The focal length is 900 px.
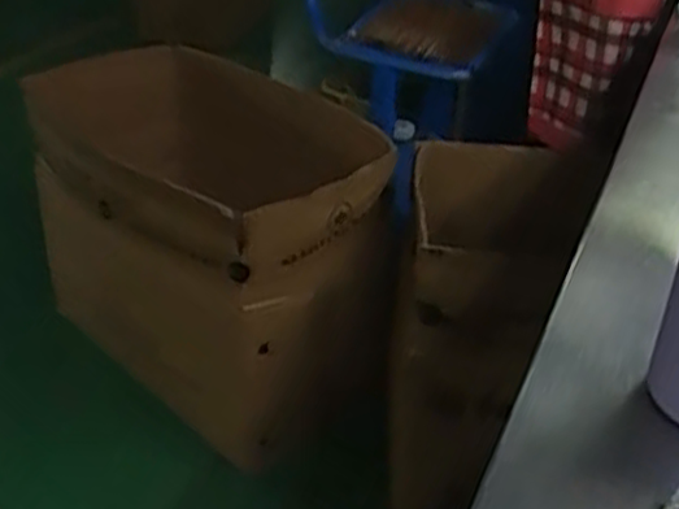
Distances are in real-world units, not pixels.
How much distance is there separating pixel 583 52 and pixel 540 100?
0.428 feet

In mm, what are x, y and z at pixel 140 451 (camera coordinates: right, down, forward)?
(-348, 345, 1586)

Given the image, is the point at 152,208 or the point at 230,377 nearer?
the point at 152,208

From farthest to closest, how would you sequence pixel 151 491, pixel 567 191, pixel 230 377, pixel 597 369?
pixel 151 491 > pixel 230 377 > pixel 567 191 > pixel 597 369

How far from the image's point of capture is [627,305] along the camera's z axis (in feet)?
2.310

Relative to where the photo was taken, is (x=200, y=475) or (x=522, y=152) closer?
(x=522, y=152)

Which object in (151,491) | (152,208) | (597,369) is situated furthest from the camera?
(151,491)

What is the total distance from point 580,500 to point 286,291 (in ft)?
2.616

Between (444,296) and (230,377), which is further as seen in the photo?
(230,377)

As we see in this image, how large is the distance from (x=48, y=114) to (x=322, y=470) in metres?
0.708

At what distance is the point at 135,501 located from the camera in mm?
1581

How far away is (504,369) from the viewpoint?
1185 mm

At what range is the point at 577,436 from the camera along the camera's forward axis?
59.4 centimetres

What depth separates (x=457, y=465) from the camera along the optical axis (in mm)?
1304

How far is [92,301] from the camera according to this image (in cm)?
159.0

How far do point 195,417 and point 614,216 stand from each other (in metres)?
0.904

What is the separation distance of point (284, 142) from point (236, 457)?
1.722ft

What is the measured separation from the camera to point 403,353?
127.9 centimetres

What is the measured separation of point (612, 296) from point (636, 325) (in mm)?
73

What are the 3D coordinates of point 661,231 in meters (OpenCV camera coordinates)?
(0.261, -0.018, 0.732)

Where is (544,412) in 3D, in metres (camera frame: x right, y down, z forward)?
(0.142, 0.109, 0.624)

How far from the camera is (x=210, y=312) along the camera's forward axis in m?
1.338

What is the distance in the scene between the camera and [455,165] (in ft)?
4.463
